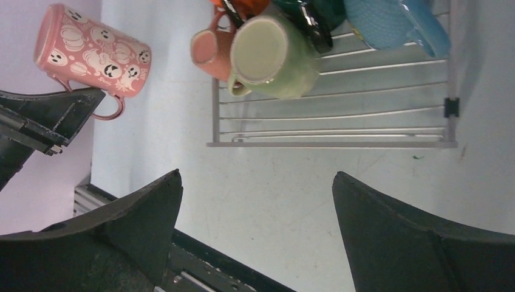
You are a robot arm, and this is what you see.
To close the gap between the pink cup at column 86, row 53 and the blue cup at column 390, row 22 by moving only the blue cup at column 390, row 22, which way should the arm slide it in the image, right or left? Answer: left
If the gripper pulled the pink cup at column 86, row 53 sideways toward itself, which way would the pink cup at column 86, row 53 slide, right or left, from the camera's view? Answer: right
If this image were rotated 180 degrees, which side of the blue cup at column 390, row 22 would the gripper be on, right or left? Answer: right
